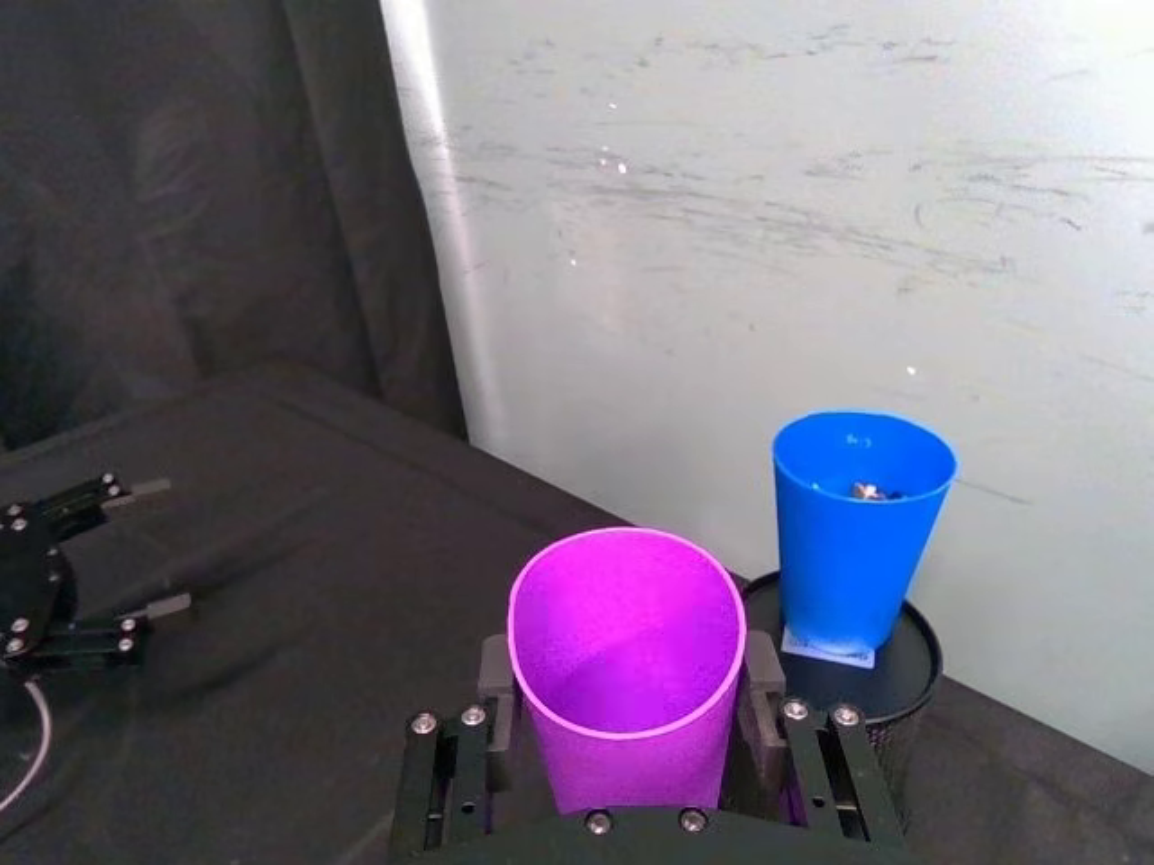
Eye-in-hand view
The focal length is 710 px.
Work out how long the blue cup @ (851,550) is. 3.7 inches
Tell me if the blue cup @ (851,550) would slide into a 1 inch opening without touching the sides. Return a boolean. false
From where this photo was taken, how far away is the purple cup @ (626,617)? 6.9 inches
